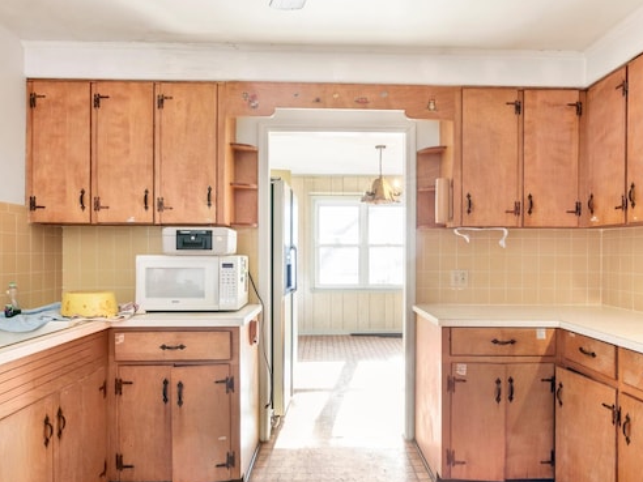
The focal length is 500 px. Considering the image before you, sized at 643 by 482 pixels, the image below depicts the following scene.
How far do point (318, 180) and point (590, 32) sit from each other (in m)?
4.77

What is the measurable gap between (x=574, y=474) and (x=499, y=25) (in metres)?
2.24

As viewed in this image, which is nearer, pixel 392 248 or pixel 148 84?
pixel 148 84

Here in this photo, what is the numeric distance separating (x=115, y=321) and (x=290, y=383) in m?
1.87

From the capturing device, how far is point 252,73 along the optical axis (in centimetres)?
291

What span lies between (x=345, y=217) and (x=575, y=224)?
455 cm

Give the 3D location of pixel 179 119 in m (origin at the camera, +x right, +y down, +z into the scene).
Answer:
(-0.79, -0.68, 2.85)

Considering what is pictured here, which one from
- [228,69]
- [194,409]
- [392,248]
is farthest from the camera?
[392,248]

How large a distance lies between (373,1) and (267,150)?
3.65ft

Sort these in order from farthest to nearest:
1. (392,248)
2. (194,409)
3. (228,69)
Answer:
(392,248), (228,69), (194,409)

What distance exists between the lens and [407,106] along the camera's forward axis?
9.64 ft

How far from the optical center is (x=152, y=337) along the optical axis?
2.48 metres

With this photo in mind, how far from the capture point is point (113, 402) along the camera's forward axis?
8.10 feet

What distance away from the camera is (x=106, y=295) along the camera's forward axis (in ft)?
8.18

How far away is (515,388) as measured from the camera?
8.12 feet

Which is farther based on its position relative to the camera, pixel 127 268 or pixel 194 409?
pixel 127 268

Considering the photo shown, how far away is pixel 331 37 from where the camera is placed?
9.04 ft

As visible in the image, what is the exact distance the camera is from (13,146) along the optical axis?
272cm

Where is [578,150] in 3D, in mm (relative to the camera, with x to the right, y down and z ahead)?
(1487, -519, 2880)

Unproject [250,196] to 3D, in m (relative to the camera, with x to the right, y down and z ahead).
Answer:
(-0.44, -0.27, 3.13)

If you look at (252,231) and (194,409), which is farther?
(252,231)

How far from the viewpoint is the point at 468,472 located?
97.6 inches

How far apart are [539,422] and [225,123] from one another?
2322mm
